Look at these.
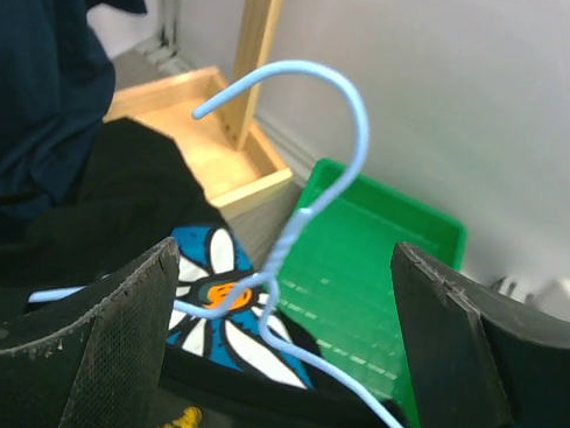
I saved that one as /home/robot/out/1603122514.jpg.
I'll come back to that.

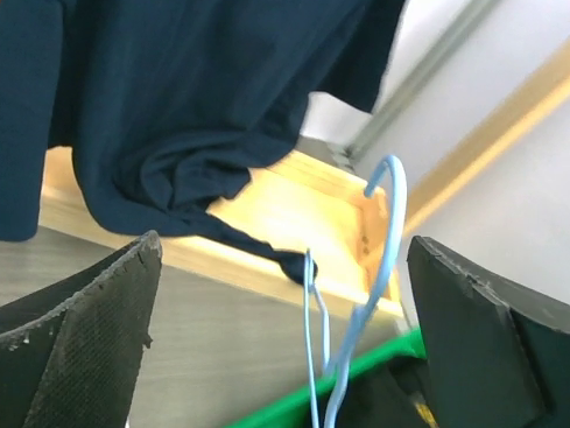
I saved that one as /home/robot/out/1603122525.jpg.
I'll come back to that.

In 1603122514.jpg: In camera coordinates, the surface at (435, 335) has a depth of 10.8 centimeters.
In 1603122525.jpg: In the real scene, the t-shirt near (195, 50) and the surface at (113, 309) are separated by 35.3 centimeters, point to point.
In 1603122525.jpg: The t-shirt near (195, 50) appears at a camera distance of 41.6 centimeters.
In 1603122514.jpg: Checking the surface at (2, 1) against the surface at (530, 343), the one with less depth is the surface at (530, 343).
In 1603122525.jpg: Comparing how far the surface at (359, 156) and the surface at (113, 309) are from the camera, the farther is the surface at (359, 156).
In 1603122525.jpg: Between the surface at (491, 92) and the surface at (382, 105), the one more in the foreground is the surface at (491, 92).
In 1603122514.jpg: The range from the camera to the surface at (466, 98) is 56.5 centimeters.
